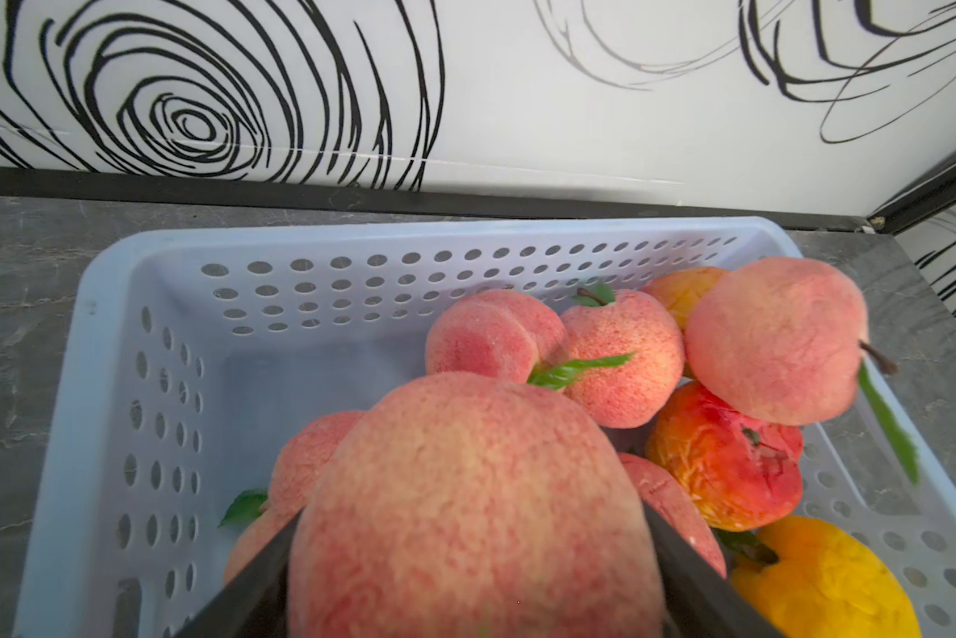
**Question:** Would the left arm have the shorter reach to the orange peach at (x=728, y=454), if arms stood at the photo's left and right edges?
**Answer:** No

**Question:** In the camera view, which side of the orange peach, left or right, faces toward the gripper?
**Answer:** Left

